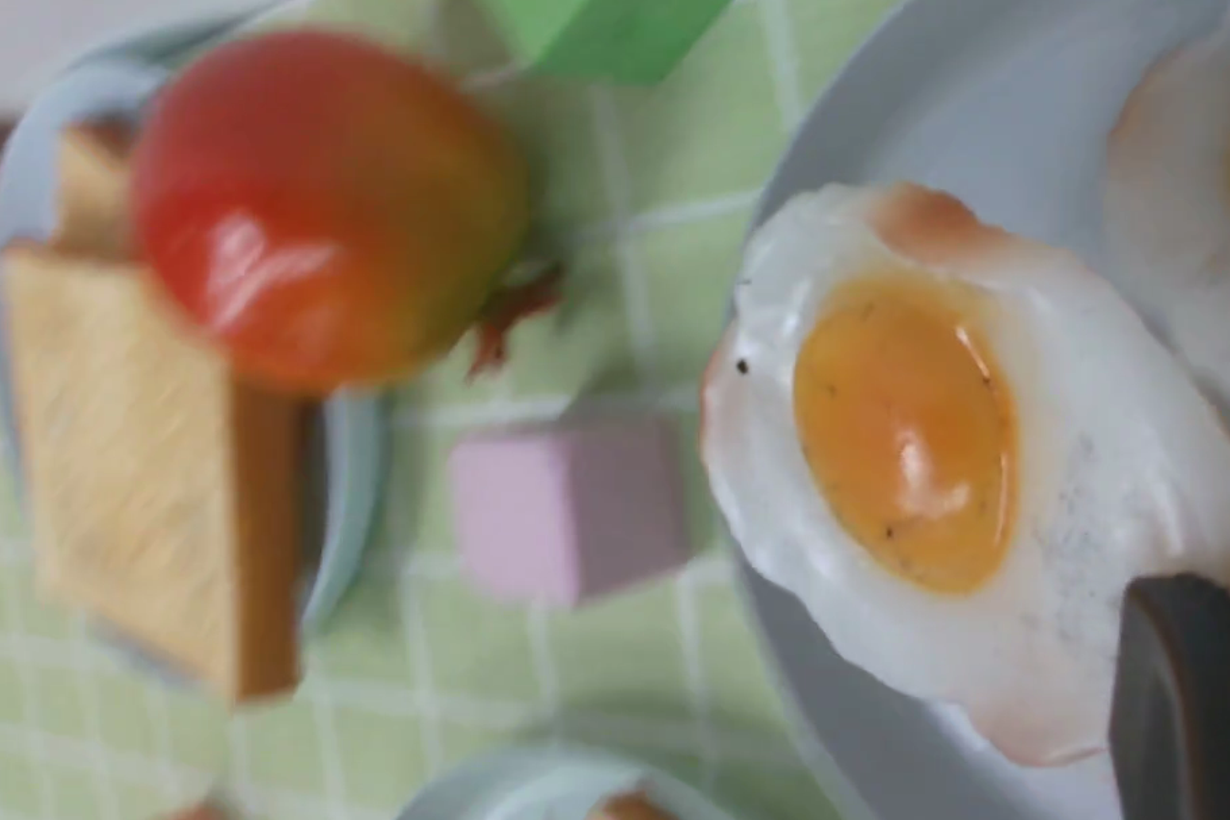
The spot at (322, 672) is 0 cm above the work surface.
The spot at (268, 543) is 3 cm above the work surface.
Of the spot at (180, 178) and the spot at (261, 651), the spot at (180, 178) is higher.
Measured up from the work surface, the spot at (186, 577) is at 4 cm.
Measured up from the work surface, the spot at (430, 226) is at 5 cm.
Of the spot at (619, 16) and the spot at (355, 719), the spot at (619, 16) is higher.
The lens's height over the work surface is 20 cm.
